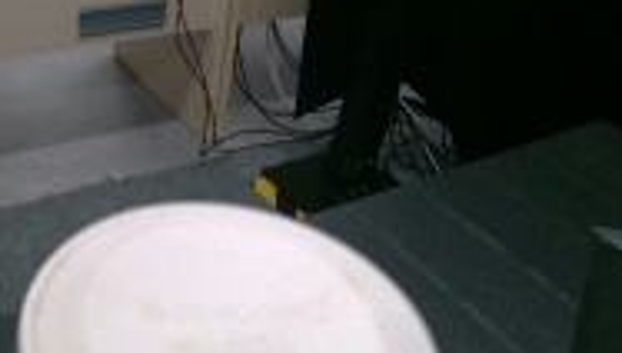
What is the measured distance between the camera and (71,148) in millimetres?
1762

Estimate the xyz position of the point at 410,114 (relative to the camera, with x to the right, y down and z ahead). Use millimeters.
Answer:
(245, -155, 1926)

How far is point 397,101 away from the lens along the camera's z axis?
1.707 meters

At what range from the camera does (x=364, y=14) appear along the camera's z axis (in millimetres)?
1561

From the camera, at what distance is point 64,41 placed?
4.889 ft

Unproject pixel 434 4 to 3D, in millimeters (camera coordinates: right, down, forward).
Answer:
(256, -367, 1644)

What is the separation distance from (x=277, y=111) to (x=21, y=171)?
692mm

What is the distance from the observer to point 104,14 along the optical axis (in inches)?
59.80

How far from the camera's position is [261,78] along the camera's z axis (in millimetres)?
1929

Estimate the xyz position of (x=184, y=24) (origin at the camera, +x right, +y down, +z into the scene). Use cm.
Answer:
(-29.3, -34.5, 165.1)

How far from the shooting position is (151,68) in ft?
6.547

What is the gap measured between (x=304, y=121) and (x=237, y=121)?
7.17 inches

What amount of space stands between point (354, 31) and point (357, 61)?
0.070 meters

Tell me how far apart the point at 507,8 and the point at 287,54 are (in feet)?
2.043

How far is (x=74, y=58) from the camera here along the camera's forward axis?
216.2 centimetres

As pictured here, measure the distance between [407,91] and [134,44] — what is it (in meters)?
0.772

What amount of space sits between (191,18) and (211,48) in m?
0.105

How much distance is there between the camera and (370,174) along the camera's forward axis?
1.803 metres
